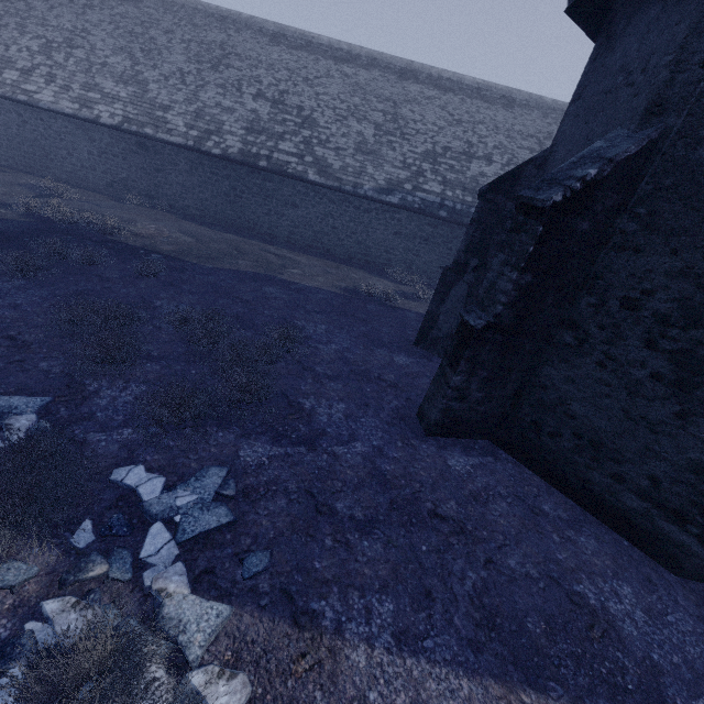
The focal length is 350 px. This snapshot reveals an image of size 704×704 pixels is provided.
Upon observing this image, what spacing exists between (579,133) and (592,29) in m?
2.78

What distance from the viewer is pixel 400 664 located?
3.28 metres

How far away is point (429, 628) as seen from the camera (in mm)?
3604

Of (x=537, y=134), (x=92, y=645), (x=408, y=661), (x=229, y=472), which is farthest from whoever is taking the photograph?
(x=537, y=134)

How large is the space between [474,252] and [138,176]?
617 inches

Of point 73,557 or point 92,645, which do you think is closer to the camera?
point 92,645

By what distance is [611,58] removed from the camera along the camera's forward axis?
5641mm

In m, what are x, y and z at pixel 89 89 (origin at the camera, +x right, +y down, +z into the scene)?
(-11.46, -11.46, 15.38)

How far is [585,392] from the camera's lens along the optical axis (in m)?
5.38

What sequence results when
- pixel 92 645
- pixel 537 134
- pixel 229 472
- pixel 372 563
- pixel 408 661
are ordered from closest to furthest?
pixel 92 645, pixel 408 661, pixel 372 563, pixel 229 472, pixel 537 134

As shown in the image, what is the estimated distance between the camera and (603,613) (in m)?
4.20

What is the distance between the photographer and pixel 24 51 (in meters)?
15.7

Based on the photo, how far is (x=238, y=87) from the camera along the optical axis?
640 inches

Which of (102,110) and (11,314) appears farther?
(102,110)

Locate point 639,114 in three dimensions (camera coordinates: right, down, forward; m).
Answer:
(3.68, -3.04, 4.51)

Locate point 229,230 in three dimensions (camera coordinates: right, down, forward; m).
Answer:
(-5.52, -5.47, 15.83)

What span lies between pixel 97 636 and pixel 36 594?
2.98ft

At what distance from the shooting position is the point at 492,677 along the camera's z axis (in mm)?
3367

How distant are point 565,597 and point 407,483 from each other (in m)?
2.26

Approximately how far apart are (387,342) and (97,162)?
1617 centimetres

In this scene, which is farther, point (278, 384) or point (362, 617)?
point (278, 384)

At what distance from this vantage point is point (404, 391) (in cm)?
750

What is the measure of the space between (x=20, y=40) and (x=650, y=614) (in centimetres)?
2801
